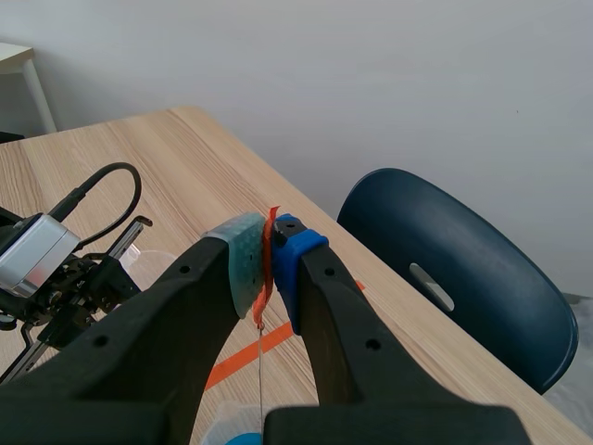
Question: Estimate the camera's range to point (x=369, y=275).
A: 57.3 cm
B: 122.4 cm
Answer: A: 57.3 cm

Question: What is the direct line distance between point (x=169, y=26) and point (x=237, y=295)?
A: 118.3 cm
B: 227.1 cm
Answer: A: 118.3 cm

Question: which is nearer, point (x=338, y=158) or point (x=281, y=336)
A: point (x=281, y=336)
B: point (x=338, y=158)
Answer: A: point (x=281, y=336)

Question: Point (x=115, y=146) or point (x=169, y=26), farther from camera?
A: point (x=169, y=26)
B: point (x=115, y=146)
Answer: A: point (x=169, y=26)

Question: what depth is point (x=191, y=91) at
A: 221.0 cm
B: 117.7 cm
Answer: B: 117.7 cm

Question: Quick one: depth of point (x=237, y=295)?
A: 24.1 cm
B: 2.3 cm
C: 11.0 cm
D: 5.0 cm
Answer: C: 11.0 cm

